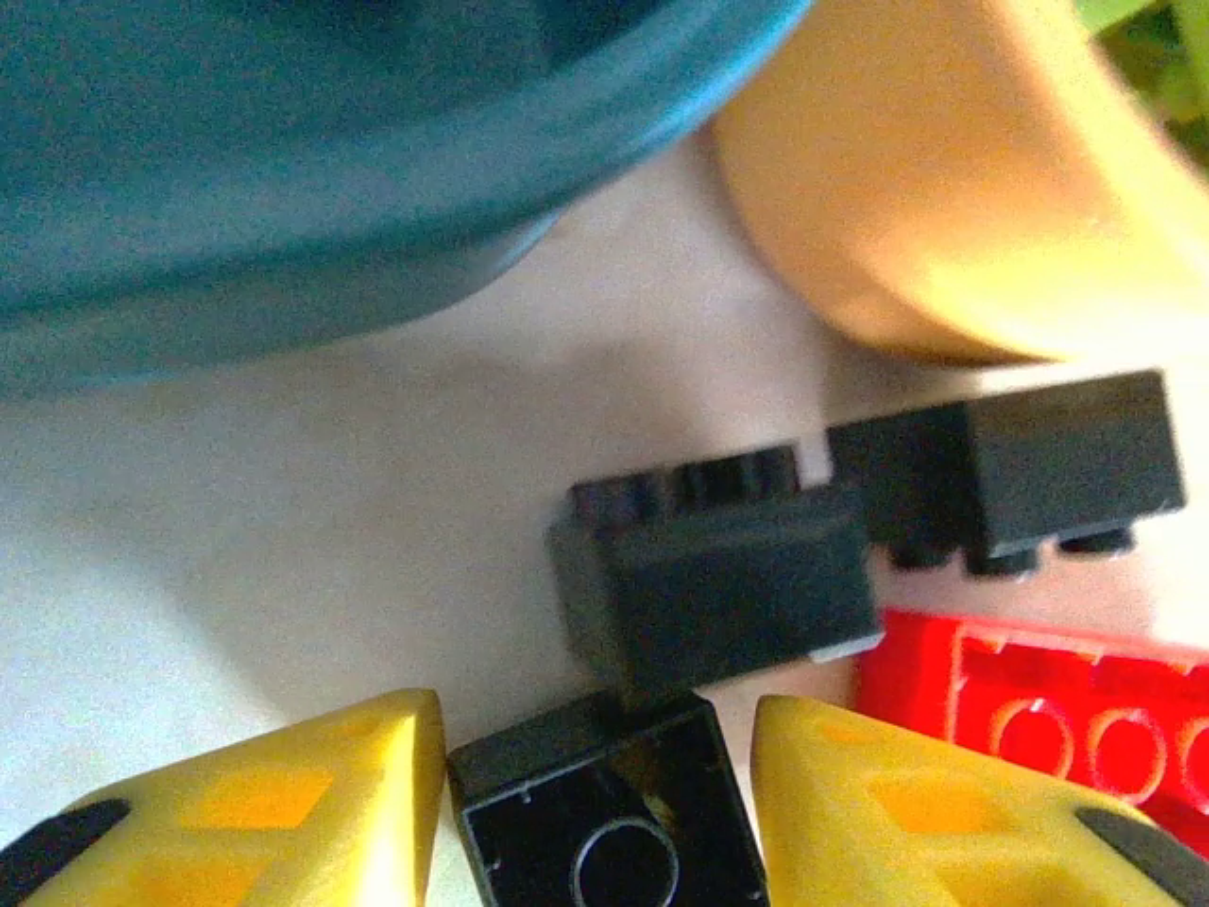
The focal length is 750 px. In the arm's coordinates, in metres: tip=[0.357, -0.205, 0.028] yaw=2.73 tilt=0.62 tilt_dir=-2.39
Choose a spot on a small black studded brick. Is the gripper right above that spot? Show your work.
Small black studded brick: pixel (609, 841)
Going straight down, the gripper lands at: (598, 731)
Gap right in the picture ~ 0.000 m
Gap up in the picture ~ -0.012 m
Picture right, in the arm's axes = (cos(yaw), sin(yaw)) = (cos(2.73), sin(2.73)) = (-0.916, 0.400)
Picture up, in the arm's axes = (-sin(yaw), cos(yaw)) = (-0.400, -0.916)
Move = gap right * picture right + gap up * picture up = 0.000 * (-0.916, 0.400) + (-0.012) * (-0.400, -0.916) = (0.005, 0.011) m
Goal = tip + move = (0.357, -0.205) + (0.005, 0.011) = (0.362, -0.194) m
Distance to move = sqrt(0.005**2 + 0.011**2) = 0.012 m
Lined up (within 0.02 m)? 0.012 < 0.02, so yes
